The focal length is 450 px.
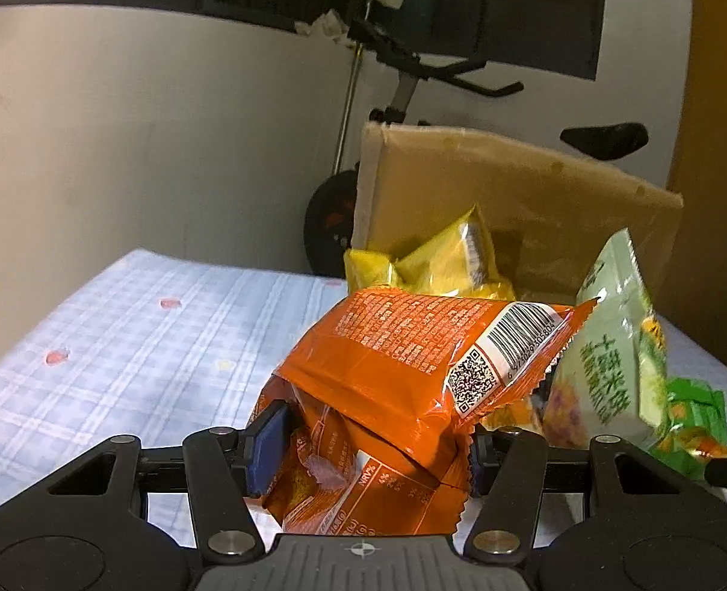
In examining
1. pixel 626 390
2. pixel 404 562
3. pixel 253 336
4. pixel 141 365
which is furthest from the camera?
pixel 253 336

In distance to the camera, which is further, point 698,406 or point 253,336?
point 253,336

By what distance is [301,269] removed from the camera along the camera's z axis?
1733 mm

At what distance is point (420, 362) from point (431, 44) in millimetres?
1823

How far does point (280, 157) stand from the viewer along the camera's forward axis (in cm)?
147.6

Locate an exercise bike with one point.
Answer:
[415,71]

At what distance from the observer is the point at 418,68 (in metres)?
1.049

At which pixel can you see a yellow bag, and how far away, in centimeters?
[433, 264], 29.5 centimeters

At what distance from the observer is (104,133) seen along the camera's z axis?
36.58 inches

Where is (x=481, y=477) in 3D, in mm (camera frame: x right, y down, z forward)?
(27, 42, 94)

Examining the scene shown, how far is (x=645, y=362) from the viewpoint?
0.587 feet

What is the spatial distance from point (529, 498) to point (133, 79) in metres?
1.233

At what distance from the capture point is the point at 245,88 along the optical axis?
1.257 metres

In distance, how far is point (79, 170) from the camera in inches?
35.56

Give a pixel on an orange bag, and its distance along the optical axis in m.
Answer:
(409,372), 0.121 m

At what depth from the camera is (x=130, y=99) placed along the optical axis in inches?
37.63

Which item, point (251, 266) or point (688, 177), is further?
point (251, 266)

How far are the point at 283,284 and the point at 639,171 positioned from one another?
1144mm

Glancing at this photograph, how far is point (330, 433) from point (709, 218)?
803 millimetres

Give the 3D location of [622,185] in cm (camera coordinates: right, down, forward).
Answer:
(21.6, -9.3, 31.7)
